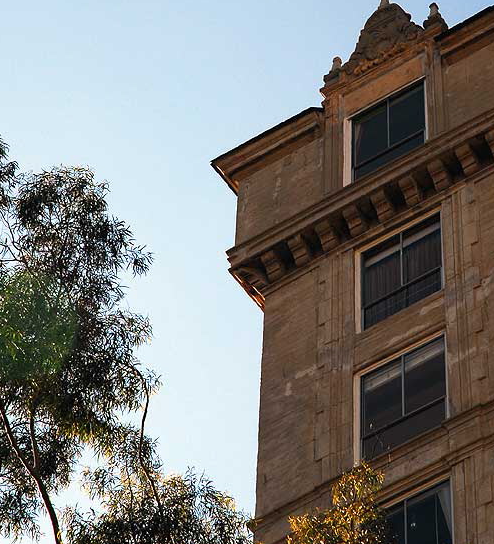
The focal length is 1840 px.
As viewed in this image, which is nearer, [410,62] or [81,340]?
[81,340]

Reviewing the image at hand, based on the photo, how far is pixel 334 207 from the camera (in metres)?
43.5

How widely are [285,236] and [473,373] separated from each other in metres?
8.14

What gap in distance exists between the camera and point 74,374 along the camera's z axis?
108ft

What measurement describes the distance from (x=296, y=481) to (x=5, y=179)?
8.85 m

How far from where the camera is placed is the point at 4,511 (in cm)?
3271

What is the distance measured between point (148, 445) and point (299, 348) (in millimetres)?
9472

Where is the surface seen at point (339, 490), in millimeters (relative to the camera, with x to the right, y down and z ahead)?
(1414, 3339, 28125)

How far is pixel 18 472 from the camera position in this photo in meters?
33.1

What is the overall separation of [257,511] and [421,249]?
7.35 m

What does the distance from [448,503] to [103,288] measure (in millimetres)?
7756

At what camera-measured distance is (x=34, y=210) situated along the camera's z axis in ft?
116

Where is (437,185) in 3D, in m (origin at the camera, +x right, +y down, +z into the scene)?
(4.39, -1.99, 42.39)

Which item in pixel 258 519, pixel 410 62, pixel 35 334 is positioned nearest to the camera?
pixel 35 334

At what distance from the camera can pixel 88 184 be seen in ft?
118

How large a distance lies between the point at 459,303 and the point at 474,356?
5.71 feet

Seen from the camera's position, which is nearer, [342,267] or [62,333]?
[62,333]

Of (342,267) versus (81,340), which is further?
(342,267)

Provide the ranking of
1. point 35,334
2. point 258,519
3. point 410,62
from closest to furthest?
point 35,334, point 258,519, point 410,62

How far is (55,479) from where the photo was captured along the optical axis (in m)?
33.1

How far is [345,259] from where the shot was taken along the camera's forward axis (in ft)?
140

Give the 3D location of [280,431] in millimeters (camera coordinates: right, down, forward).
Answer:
(727, 3463, 39955)

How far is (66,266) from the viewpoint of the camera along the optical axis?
34658 millimetres
